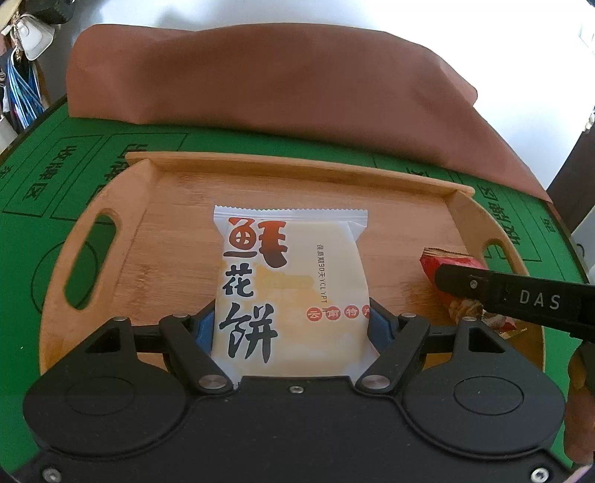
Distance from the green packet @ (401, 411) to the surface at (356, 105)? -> Not in this picture.
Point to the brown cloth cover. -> (279, 81)
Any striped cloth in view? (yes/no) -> No.
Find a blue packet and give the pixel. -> Not in this picture.
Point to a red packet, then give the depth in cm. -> (446, 260), 18.2 centimetres
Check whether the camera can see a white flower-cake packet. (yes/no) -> Yes.
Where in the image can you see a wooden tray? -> (297, 171)
